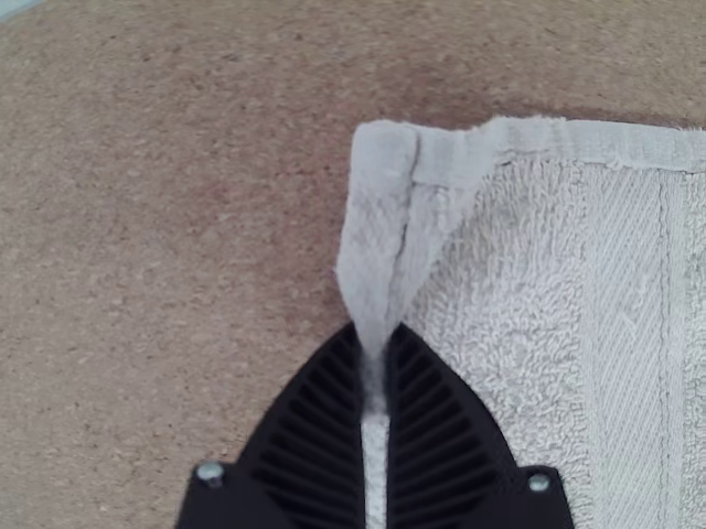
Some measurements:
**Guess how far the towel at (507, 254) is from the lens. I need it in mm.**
126 mm

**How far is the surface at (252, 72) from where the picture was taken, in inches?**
4.7 in

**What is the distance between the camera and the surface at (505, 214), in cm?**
12.5 cm

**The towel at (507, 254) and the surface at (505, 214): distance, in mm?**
8 mm

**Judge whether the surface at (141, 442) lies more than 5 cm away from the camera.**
yes

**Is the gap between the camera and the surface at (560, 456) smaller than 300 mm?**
yes

